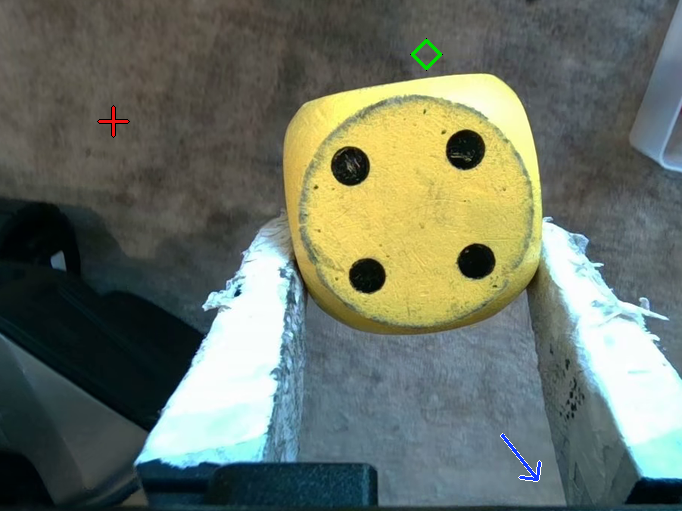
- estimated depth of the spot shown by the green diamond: 44.9 cm.
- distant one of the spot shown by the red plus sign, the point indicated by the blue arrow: The point indicated by the blue arrow.
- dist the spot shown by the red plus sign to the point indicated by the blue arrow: 64.2 cm.
